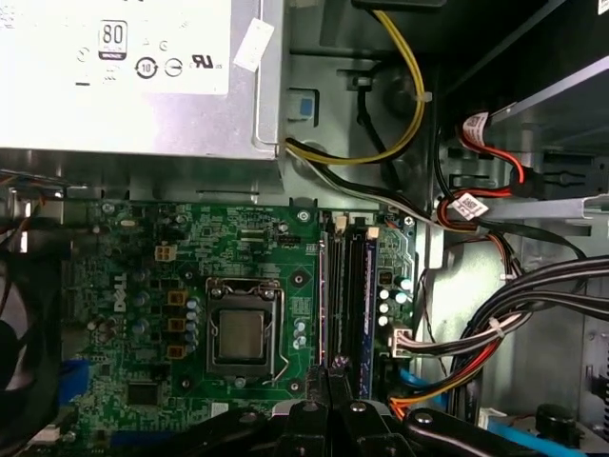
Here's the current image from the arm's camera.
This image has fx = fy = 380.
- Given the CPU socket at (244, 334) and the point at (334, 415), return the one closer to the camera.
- the point at (334, 415)
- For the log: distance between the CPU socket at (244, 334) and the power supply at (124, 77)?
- 18.1 cm
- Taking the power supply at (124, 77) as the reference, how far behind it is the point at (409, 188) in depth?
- 15.7 cm
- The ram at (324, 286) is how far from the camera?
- 25.7 cm
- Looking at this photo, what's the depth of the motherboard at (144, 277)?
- 25.5 cm
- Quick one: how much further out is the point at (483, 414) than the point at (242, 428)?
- 13.4 cm
